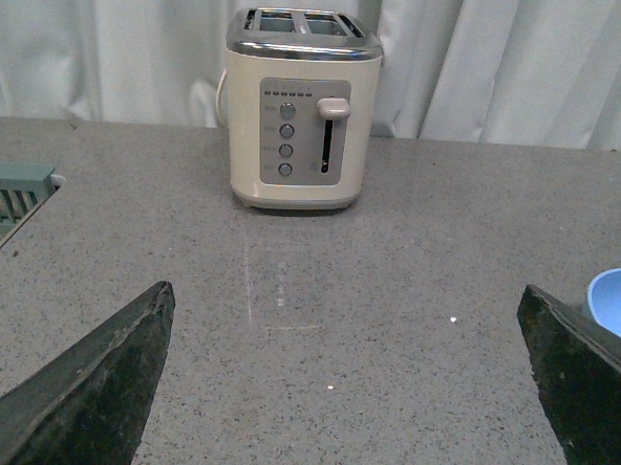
left or right from the fingertips to the cream toaster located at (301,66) ... left
left or right from the fingertips to the blue bowl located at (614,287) ... right
the blue bowl ahead of fingertips along the gripper's axis (metres) ... 0.19
